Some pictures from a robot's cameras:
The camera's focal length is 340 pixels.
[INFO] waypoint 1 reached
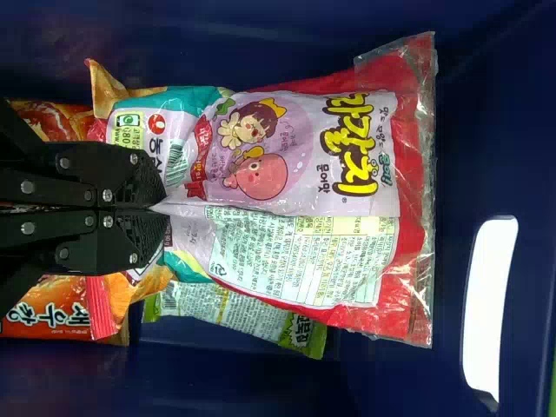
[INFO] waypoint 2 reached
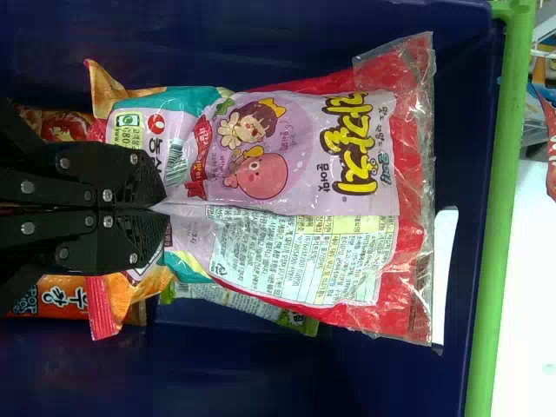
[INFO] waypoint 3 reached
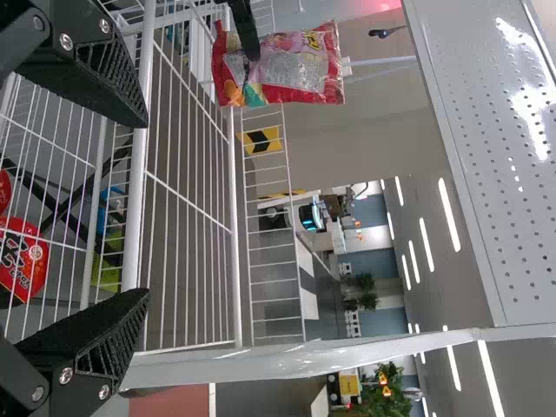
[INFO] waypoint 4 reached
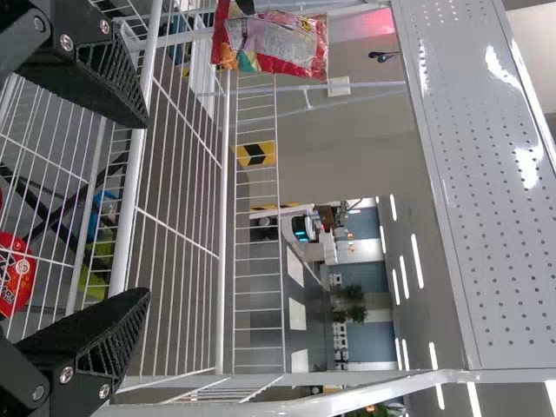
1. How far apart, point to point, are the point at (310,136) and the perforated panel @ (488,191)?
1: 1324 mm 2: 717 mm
1
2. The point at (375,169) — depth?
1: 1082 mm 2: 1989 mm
2
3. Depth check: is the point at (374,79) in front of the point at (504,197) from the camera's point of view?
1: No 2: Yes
1
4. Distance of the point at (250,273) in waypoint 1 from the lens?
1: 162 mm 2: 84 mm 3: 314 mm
1
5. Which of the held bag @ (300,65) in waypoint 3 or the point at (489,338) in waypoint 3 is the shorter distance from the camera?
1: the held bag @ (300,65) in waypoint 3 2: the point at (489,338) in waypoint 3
2
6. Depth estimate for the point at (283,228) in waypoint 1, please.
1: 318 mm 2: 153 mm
2
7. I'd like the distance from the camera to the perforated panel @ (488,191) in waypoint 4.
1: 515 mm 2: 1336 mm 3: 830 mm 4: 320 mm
1
